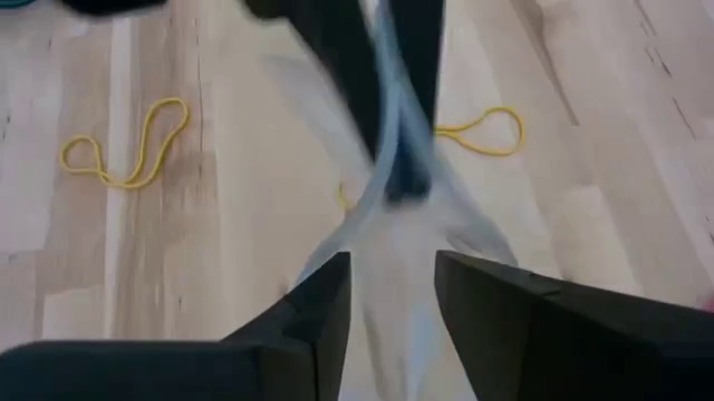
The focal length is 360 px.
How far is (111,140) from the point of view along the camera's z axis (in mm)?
288

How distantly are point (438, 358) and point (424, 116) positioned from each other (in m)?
0.19

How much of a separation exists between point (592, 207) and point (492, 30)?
15.8 centimetres

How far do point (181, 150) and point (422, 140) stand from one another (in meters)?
0.26

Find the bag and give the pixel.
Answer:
(396,238)

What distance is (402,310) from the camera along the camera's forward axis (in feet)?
0.77

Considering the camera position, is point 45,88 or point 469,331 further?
point 45,88

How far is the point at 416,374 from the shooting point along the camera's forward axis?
0.22 m

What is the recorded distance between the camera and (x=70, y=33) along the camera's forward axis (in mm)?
323

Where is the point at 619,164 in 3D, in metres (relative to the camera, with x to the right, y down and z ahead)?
(0.183, -0.027, 0.251)

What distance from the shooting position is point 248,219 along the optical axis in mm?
260

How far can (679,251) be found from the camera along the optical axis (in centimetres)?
23.2

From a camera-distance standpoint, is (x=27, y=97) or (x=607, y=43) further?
(x=27, y=97)

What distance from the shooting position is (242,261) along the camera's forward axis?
0.25 meters

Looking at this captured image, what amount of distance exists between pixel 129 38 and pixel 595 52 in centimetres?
38.9

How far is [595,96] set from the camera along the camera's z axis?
267mm

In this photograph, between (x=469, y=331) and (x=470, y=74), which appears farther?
(x=470, y=74)

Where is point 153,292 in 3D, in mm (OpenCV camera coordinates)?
(-143, 63, 250)
